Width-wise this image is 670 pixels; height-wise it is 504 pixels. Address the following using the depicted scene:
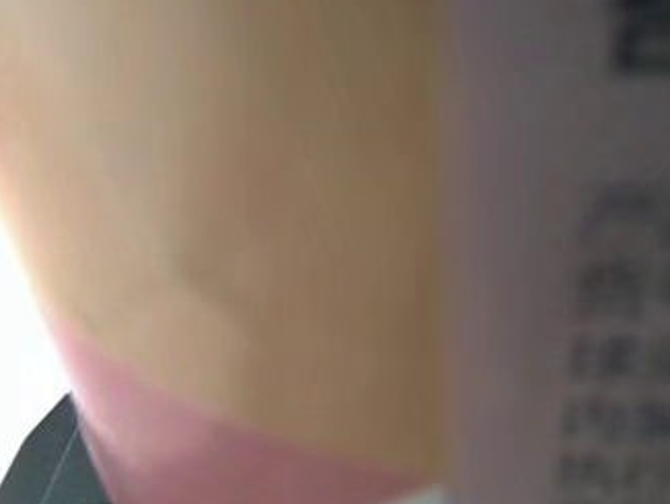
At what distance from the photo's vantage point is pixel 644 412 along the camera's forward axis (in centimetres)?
5.1

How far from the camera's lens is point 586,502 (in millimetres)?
55

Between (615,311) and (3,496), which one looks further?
(3,496)

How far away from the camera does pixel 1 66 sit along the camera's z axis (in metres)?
0.06

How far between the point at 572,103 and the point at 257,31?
1.9cm

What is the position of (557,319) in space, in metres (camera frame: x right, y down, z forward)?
(0.014, 0.004, 0.050)

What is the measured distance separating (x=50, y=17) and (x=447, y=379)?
34mm

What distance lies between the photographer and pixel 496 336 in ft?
0.17

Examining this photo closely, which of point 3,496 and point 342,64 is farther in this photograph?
point 3,496

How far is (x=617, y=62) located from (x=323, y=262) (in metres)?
0.02

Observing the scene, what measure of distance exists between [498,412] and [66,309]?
34 millimetres

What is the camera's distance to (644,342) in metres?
0.05

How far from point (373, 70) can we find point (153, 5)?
1.4 centimetres

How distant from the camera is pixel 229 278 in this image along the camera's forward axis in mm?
55

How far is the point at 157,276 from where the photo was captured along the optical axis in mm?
57

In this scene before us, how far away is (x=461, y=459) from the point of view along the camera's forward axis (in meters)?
0.06

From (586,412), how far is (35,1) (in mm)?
44

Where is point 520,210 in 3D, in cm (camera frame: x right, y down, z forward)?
(1.1, -0.2, 4.7)

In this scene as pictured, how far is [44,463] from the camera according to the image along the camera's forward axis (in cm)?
7.3

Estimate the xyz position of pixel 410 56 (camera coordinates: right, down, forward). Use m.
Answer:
(0.004, -0.011, 0.045)
